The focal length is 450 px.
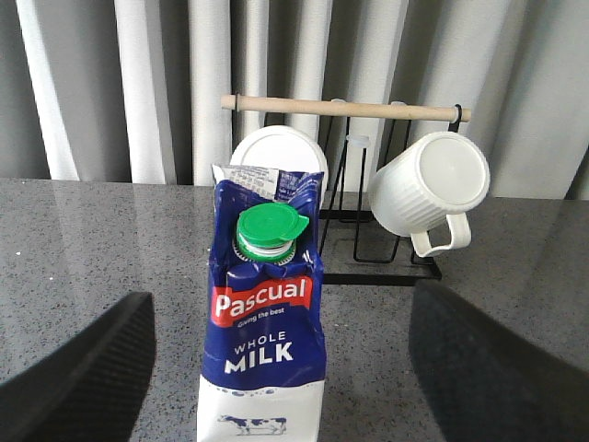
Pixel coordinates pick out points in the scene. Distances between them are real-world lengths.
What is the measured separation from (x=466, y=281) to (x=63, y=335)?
1.327 ft

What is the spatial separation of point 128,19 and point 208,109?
0.421ft

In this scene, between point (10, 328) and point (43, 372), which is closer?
point (43, 372)

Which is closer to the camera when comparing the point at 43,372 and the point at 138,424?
the point at 43,372

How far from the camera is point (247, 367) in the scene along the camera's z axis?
0.227 meters

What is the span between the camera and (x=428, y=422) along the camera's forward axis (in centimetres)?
34.8

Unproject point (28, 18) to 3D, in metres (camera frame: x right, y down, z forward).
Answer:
(-0.293, -0.200, 0.499)

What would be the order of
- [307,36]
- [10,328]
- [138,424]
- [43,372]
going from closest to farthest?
[43,372] < [138,424] < [10,328] < [307,36]

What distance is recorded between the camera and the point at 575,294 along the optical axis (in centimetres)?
49.8

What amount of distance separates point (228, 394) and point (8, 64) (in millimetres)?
530

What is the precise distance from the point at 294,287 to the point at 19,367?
272mm

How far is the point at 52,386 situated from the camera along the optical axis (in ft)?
0.225

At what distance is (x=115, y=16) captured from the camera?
1.792 ft

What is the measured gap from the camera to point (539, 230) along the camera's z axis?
60.9cm

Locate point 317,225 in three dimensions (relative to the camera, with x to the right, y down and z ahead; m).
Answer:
(0.012, 0.012, 0.231)

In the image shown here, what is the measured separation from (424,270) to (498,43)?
0.966ft

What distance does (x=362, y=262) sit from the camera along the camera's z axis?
50.7cm

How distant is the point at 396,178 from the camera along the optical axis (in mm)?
416

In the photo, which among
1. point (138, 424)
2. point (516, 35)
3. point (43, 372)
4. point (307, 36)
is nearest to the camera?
point (43, 372)

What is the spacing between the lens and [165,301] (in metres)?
0.434

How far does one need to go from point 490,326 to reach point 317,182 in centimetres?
16.6

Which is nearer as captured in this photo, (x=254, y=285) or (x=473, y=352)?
(x=473, y=352)

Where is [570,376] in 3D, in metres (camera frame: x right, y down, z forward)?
(0.042, 0.027, 0.070)
